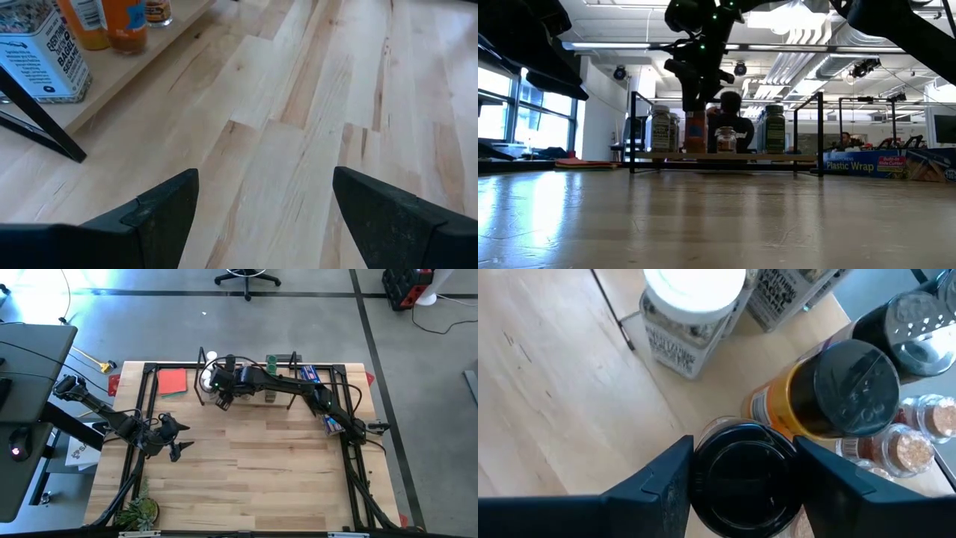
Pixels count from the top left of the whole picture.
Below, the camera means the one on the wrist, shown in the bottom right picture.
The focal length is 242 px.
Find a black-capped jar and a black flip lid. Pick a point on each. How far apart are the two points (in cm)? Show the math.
Black-capped jar: pixel (738, 486), depth ≈ 8.5 cm
Black flip lid: pixel (836, 391), depth ≈ 10.3 cm
Difference in the image plane ≈ 5.5 cm
Depth difference = 10.3 - 8.5 = 1.8 cm
Total distance = sqrt(difference in the image plane^2 + depth difference^2) = sqrt(5.5^2 + 1.8^2) = 5.8 cm
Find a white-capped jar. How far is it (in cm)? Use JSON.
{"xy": [690, 313], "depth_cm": 10.2}
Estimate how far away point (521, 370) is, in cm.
22.1
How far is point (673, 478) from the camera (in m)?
0.068
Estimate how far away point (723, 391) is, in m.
0.208
